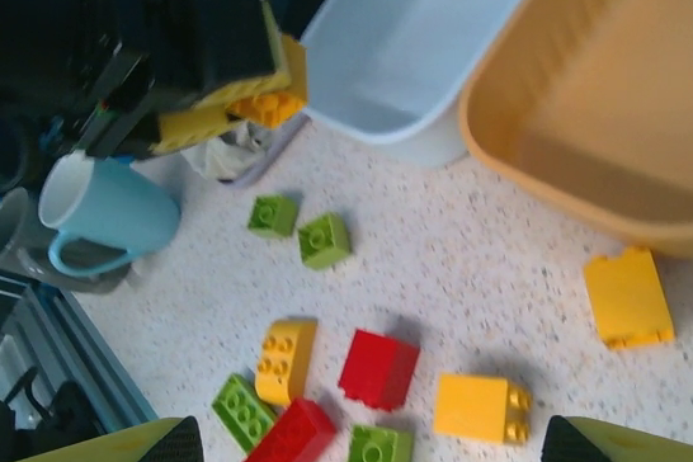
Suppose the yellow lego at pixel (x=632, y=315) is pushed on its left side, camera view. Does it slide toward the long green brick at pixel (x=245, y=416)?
no
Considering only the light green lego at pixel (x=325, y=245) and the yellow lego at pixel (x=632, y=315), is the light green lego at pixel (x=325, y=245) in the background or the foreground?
the background
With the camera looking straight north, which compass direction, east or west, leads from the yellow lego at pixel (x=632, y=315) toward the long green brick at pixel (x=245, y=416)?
west
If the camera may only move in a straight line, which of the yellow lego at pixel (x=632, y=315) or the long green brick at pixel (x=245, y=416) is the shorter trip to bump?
the yellow lego
